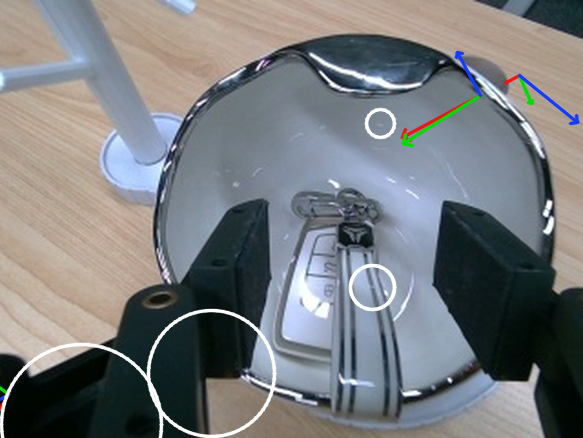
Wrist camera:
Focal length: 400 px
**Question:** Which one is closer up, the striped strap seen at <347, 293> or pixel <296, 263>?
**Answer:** The striped strap seen at <347, 293>.

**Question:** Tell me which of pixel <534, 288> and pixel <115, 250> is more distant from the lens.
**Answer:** Pixel <115, 250>.

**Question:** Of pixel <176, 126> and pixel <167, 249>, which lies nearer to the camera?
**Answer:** Pixel <167, 249>.

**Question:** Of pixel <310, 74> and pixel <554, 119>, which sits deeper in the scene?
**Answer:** Pixel <554, 119>.

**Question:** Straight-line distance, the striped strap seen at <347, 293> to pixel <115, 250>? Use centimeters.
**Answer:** Approximately 15.3 centimeters.

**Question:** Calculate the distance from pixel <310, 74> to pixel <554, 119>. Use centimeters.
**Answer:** Approximately 20.6 centimeters.

